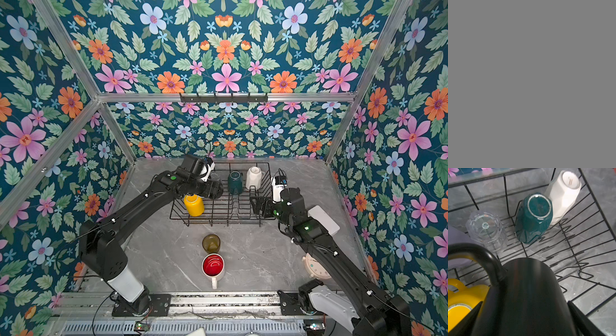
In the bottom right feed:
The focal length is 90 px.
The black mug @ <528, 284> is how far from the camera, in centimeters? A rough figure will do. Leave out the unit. 7
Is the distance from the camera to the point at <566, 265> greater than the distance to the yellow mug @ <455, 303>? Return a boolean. true
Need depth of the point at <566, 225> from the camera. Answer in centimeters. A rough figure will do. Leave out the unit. 36
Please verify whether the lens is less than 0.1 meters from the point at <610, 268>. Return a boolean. false
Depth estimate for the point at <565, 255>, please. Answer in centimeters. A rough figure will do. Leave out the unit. 33
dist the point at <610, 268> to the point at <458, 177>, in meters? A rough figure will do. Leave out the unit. 0.62
